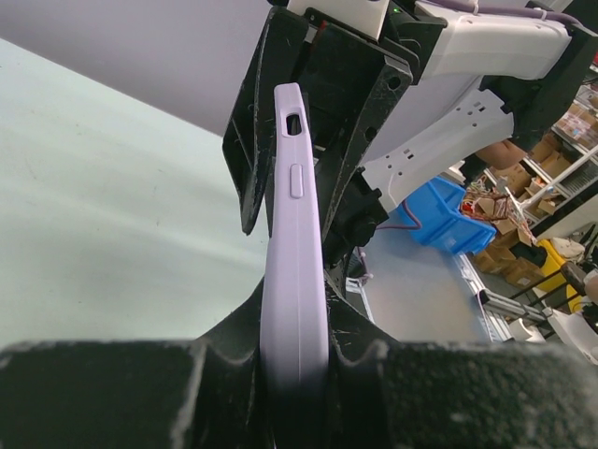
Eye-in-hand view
Prompt: How far away does the surface at (18, 108) sit from the point where this was shot?
Options: 45.0 cm | 23.8 cm
Response: 45.0 cm

Prompt: How far away does the surface at (387, 122) sit from the point where this was shot?
Options: 130.5 cm | 81.9 cm
Response: 81.9 cm

Prompt: How far away does the surface at (41, 315) sit from the point where this was shot?
Options: 20.0 cm | 30.6 cm | 13.1 cm | 46.9 cm
Response: 30.6 cm

Prompt: How far away does the surface at (191, 304) sit from the point where this was shot?
Options: 23.1 cm | 39.9 cm | 13.4 cm
Response: 39.9 cm

Prompt: How far away does the surface at (570, 146) sit from the point where this was shot?
Options: 372.8 cm | 183.2 cm | 758.8 cm | 90.0 cm
Response: 372.8 cm

Prompt: How far away does the surface at (318, 315) sit from the point where this was shot?
Options: 7.1 cm | 3.2 cm
Response: 7.1 cm

